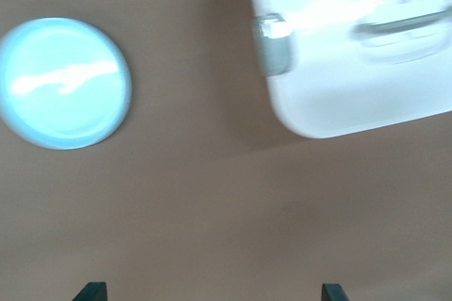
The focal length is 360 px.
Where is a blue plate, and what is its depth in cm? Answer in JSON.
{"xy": [60, 85], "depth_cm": 52.8}
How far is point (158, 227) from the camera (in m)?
0.602
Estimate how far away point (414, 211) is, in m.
0.646
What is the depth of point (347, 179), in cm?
61.8
